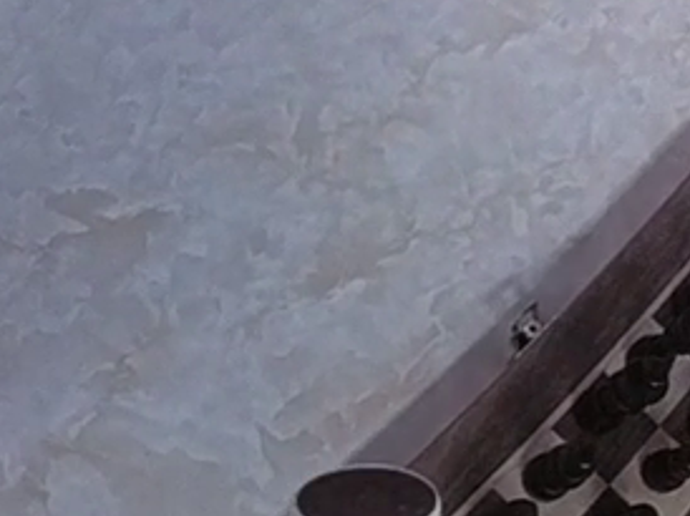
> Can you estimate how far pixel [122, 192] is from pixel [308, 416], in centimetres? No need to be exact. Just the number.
12
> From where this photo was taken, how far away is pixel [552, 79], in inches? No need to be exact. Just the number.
16
